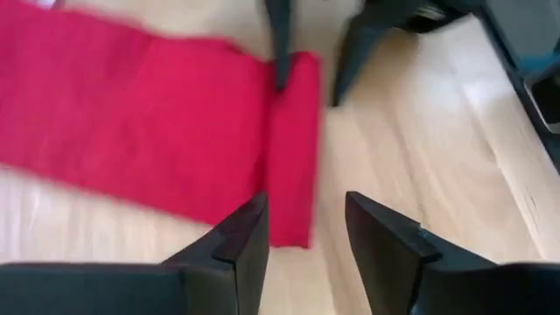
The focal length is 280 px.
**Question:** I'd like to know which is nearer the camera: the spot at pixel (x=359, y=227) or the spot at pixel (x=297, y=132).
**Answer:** Going with the spot at pixel (x=359, y=227).

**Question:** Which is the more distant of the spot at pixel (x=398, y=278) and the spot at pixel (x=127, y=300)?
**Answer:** the spot at pixel (x=398, y=278)

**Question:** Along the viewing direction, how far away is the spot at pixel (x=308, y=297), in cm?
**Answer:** Roughly 16.4 centimeters.

